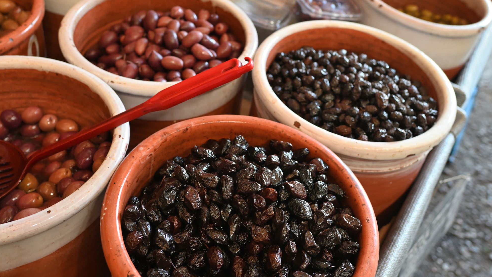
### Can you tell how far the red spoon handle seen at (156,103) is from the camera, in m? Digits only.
0.560

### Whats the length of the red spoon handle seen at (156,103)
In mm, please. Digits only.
253

